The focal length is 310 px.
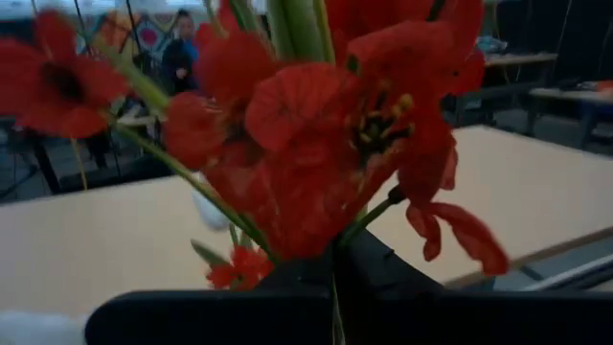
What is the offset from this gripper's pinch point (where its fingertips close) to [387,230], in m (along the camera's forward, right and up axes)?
(0.573, 0.164, -0.102)

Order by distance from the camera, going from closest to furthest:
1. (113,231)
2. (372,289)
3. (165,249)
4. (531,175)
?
(372,289)
(165,249)
(113,231)
(531,175)

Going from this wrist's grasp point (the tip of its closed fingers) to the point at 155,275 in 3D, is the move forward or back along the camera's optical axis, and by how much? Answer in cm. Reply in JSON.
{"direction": "forward", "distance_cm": 47.2}

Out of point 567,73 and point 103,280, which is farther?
point 567,73

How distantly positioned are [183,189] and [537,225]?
93.7cm

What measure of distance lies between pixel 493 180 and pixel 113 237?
3.334 ft

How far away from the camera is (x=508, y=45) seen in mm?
4194

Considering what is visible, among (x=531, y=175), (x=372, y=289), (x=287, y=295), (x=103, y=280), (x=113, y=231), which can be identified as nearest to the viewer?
(x=287, y=295)

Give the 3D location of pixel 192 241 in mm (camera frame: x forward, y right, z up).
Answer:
(687, -259, -145)

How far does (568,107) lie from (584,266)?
381.2cm

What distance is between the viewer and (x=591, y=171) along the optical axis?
2.991ft

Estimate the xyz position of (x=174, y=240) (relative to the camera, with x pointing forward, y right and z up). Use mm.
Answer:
(692, -299, -144)

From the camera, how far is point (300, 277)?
2.48 inches

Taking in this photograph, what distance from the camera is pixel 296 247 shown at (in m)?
0.078

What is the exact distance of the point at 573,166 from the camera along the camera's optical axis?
0.951m

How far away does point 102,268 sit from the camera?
0.610 meters

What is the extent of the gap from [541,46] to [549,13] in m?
0.363

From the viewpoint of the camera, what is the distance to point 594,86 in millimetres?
2910

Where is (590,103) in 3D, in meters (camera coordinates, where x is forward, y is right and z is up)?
(2.819, 2.589, 0.667)

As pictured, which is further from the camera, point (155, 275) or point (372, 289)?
point (155, 275)

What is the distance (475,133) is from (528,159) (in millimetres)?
340

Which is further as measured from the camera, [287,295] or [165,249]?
[165,249]

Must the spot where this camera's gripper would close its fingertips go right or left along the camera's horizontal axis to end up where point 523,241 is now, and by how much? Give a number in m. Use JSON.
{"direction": "right", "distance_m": 0.420}

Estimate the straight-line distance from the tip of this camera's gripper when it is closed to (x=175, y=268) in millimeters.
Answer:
578

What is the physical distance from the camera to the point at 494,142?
1223mm

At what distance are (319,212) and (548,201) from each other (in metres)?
0.903

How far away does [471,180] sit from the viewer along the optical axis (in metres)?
0.903
